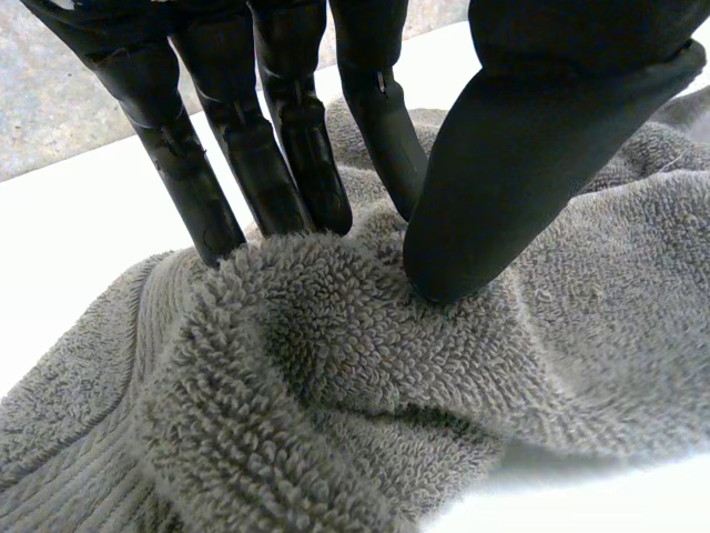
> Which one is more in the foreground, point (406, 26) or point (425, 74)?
Point (425, 74)
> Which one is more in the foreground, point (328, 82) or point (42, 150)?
Point (42, 150)
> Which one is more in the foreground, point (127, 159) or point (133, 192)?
Point (133, 192)
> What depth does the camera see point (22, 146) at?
512 millimeters
